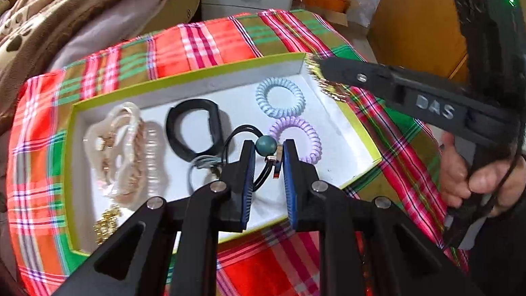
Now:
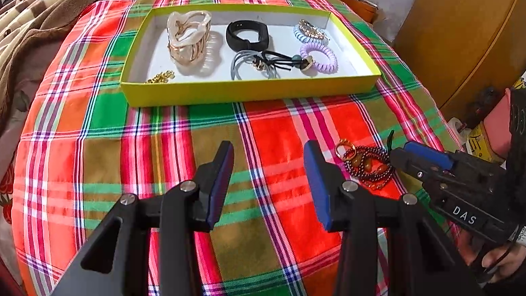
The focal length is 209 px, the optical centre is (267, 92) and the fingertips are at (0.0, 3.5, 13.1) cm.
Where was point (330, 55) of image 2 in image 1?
[309, 132]
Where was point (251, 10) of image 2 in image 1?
[196, 79]
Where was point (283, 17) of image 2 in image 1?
[242, 75]
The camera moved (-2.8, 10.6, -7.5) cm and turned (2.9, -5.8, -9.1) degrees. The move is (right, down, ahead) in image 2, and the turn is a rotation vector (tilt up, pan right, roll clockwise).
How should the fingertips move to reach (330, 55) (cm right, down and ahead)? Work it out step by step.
Same point in image 1: (309, 132)
Lens distortion: small
With the camera's turn undone = (309, 132) rotated by (-2.9, 5.8, 9.1) degrees = (324, 152)
Shift in y = 152 - 55 = 97 px
Pixels from centre = 152 - 92 = 60 px
Depth = (focal length × move down - pixels from centre × move ahead) / shift = (209 × 10.6 - 60 × (-7.5)) / 97 = (2215.4 - (-450)) / 97 = 2665.4 / 97 = 27.5 cm
Right of the camera ≈ 8.6 cm
Down from the camera ≈ -5.1 cm
Offset = (right, down, depth) - fingertips = (8.6, -5.1, 27.5) - (0.0, 3.5, 13.1) = (8.6, -8.6, 14.4) cm
Between the fingers? no
